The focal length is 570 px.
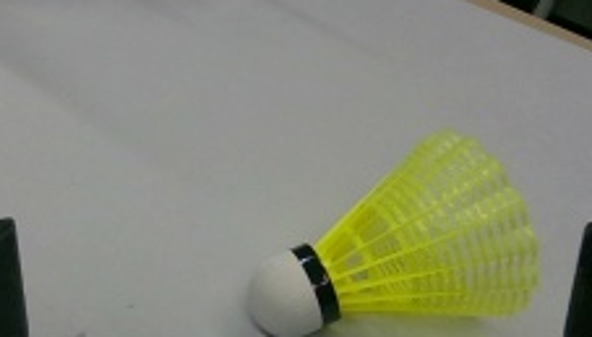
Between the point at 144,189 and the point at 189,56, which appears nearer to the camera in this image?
the point at 144,189

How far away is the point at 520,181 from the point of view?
0.278 meters

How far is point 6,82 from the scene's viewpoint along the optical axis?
0.254 meters

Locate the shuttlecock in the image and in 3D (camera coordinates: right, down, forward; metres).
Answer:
[405, 249], at (0.032, 0.024, 0.168)

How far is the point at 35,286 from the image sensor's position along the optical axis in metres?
0.176

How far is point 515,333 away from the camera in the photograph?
205 millimetres

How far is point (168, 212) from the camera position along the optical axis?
0.699 feet

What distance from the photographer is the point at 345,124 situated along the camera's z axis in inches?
11.16

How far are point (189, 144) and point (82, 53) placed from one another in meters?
0.087

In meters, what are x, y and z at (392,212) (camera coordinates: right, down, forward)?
(0.029, 0.014, 0.174)

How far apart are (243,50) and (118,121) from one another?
0.316 feet

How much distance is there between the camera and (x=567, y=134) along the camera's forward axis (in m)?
0.319

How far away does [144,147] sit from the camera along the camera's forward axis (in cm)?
23.9

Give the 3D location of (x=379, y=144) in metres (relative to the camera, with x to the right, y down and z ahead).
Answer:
(0.039, -0.011, 0.276)

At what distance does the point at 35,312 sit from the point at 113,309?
0.024 m

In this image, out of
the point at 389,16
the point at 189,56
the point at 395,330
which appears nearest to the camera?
the point at 395,330

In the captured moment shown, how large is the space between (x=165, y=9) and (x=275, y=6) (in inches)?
2.85

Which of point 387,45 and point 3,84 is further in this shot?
point 387,45
